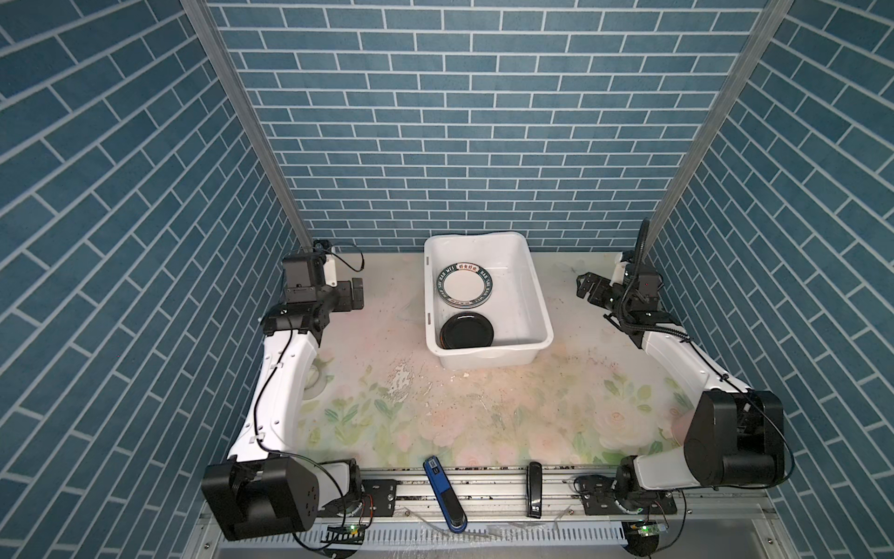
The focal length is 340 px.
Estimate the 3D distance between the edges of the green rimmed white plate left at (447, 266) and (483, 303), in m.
0.19
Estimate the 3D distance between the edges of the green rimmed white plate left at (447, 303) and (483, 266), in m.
0.19
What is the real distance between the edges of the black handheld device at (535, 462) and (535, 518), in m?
0.10
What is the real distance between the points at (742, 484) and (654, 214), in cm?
90.2
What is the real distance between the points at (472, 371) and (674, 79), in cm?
89.2
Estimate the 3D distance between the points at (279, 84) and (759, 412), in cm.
113.8
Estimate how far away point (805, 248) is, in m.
0.67
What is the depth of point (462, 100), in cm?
86.2
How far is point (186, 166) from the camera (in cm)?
69.6
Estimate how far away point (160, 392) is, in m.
0.63
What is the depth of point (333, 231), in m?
1.21
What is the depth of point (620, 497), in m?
0.70
